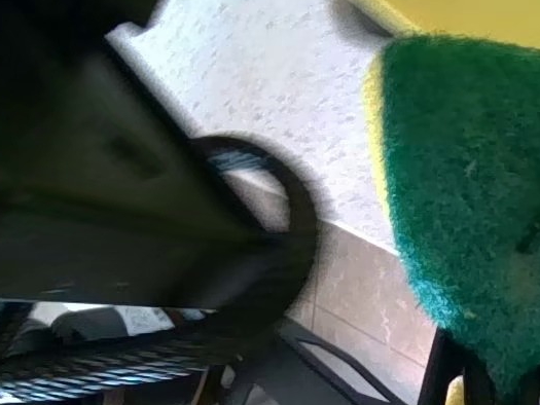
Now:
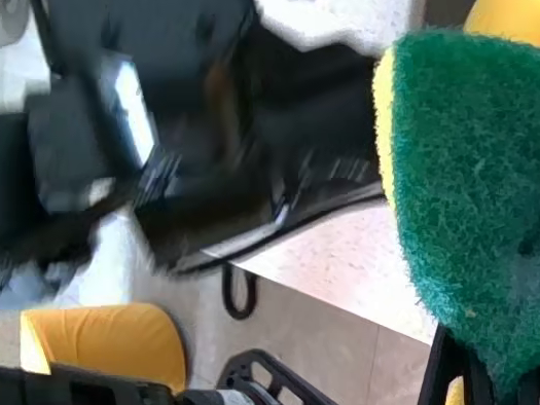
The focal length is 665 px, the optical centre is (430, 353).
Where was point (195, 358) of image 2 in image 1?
hidden
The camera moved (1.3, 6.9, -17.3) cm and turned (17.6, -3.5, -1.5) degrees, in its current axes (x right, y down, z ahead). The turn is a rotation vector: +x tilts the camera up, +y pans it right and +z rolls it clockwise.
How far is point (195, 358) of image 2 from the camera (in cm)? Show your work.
In image 1: hidden, so can't triangulate
Estimated depth ≈ 233.0 cm
